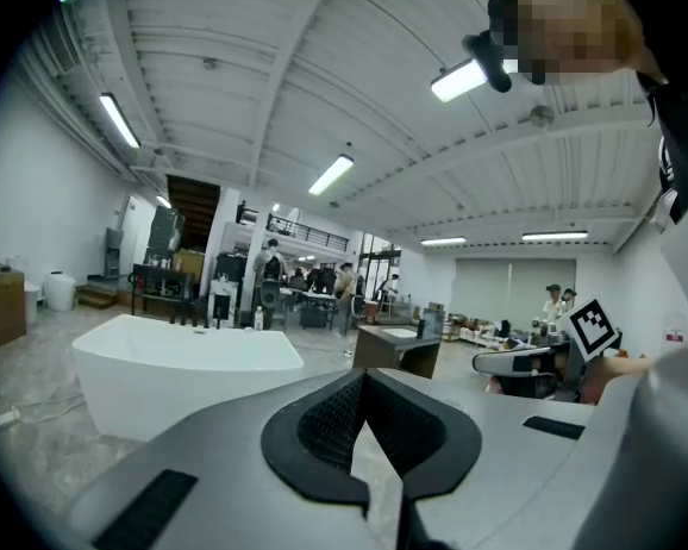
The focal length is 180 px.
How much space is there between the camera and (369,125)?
5.448 feet

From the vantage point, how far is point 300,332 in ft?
11.403

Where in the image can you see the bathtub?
(179,377)

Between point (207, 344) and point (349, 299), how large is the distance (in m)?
2.728

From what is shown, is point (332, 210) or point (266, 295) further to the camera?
point (332, 210)

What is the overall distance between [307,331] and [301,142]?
3.359 m

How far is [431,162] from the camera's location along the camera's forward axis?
1876mm

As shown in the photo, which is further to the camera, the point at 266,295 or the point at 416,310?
the point at 416,310

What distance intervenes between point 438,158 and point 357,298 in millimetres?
2711

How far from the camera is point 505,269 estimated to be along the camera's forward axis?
3.621 metres

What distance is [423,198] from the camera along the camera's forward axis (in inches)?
115.91

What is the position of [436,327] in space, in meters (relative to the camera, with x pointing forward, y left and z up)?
(4.736, -2.681, -1.553)

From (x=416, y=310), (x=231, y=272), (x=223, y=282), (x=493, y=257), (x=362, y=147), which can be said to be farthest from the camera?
(x=416, y=310)

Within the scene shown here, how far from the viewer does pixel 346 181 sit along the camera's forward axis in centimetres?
297.5

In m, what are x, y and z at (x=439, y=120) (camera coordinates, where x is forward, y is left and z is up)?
(1.335, -0.915, 1.559)

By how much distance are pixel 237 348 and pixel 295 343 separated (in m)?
1.872

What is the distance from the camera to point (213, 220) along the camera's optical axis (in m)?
3.157

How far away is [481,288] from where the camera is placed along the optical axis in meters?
4.101
